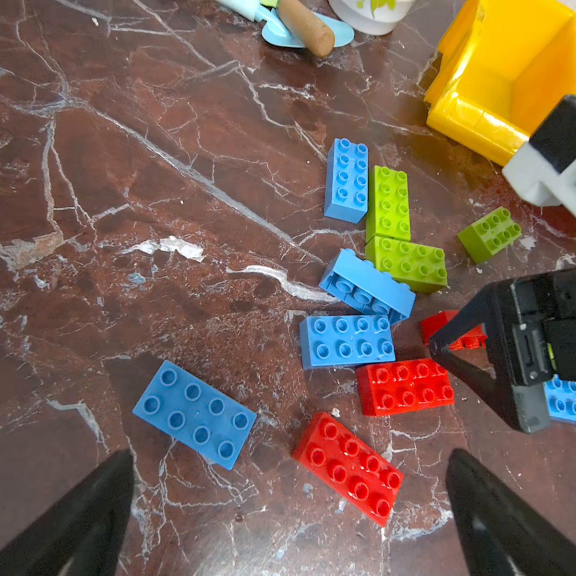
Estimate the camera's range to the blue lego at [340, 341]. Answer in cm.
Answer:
Depth: 22 cm.
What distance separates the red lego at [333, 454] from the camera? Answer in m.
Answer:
The depth is 0.20 m.
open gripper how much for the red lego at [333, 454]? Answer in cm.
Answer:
3 cm
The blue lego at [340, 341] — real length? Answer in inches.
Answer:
3 in.
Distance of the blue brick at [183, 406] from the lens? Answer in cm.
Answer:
19 cm.
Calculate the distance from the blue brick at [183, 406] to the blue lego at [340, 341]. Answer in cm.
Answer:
About 11 cm, straight-line.
